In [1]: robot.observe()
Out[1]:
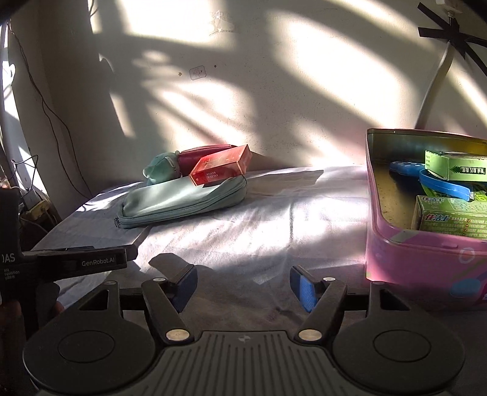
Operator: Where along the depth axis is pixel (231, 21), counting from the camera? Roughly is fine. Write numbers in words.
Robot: Twenty-nine centimetres.
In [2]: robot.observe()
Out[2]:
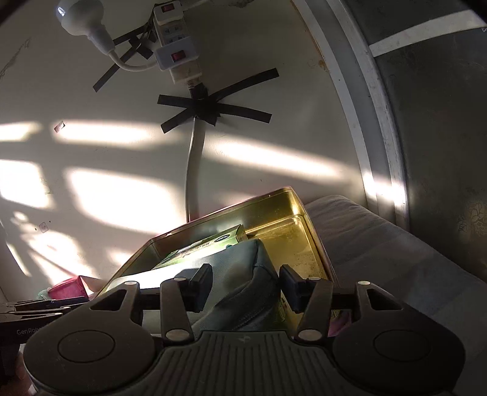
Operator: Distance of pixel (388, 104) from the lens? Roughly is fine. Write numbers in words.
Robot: Thirty centimetres.
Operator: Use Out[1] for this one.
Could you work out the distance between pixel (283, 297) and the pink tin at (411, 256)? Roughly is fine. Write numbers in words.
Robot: Ten centimetres.
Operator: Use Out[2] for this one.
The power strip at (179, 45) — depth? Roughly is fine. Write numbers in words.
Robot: Twenty-seven centimetres.
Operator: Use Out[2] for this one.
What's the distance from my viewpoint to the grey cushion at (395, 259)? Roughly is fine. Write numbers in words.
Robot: Twenty centimetres.
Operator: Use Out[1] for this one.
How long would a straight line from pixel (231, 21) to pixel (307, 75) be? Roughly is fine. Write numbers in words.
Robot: Seventeen centimetres.
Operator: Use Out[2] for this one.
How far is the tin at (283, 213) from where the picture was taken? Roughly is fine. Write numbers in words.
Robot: Forty centimetres.
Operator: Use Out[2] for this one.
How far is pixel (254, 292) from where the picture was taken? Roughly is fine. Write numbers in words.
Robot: Twelve centimetres.
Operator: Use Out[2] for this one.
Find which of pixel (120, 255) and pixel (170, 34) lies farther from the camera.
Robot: Pixel (120, 255).
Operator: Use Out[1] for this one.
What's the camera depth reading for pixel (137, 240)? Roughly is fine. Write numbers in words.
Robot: Twenty-nine centimetres.
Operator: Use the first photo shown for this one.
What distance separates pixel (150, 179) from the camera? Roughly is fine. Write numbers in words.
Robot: Thirty-nine centimetres.
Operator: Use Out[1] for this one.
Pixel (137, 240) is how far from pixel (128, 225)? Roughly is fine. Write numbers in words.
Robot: Six centimetres.
